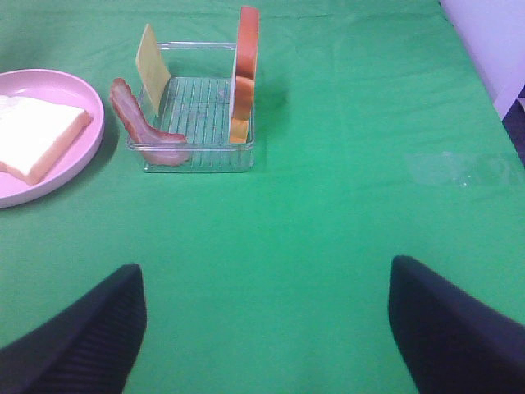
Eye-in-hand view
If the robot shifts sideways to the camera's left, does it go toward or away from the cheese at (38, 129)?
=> toward
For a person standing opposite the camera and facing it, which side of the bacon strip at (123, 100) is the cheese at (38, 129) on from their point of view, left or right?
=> right
